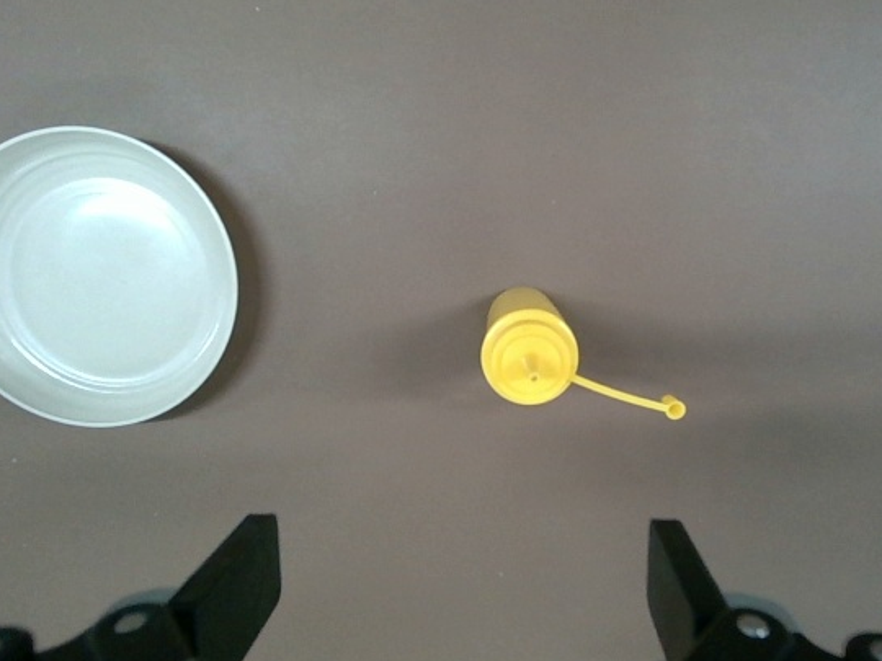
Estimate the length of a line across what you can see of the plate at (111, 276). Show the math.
Actual size ≈ 19.6 cm
Edge pixels: (110, 133), (110, 425)
Apparent size = 425 - 133 = 292 px
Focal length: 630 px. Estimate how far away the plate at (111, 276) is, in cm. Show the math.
Depth = focal length × actual size / apparent size = 630 × 19.6 / 292 = 42.3 cm
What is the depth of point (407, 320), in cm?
44.4
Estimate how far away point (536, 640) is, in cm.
47.8
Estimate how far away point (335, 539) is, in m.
0.465
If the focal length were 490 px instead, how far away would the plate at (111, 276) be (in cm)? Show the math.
Depth = focal length × actual size / apparent size = 490 × 19.6 / 292 = 32.9 cm
